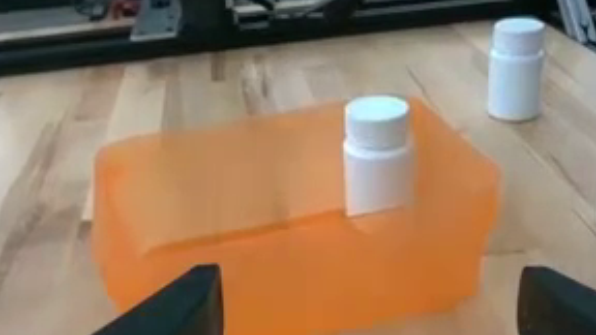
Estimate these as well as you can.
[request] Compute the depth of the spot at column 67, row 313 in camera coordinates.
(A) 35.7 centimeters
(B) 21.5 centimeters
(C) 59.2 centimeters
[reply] A
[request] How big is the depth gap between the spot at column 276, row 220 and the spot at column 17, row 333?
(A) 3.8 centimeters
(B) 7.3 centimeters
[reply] B
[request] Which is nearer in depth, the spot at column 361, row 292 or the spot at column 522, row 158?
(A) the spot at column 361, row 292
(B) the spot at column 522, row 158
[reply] A
